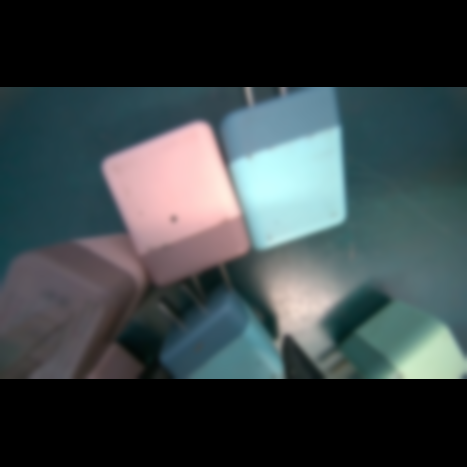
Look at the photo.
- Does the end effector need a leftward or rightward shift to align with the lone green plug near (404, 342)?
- Right
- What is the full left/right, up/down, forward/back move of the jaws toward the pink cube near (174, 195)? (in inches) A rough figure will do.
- 1 in to the left, 3 in up, 0 in back
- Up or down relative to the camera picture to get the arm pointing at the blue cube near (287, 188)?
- Up
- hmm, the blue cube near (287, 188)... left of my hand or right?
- Right
